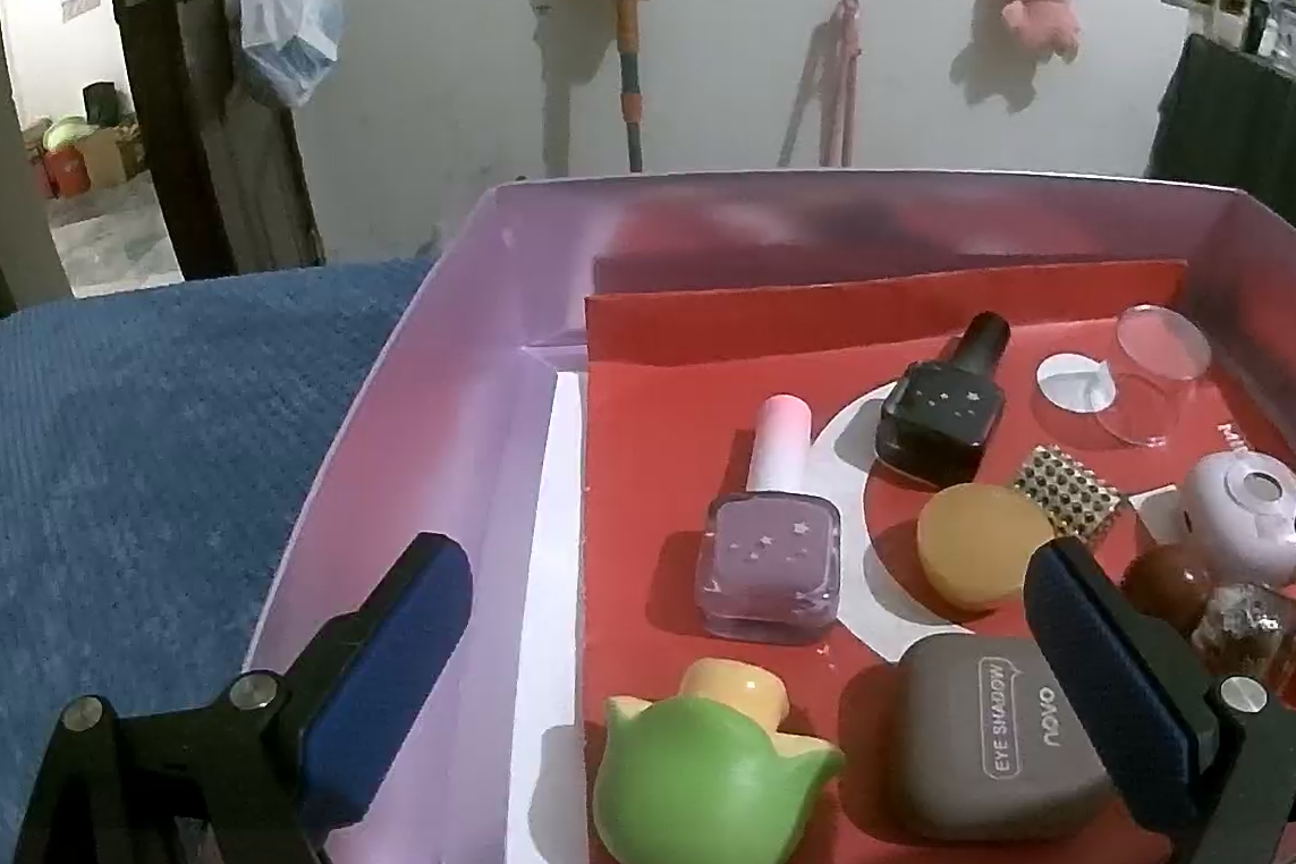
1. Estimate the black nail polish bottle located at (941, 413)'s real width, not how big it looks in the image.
I'd put it at 3.3 centimeters.
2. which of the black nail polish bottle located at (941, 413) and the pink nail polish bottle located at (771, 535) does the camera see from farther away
The black nail polish bottle is the more distant one.
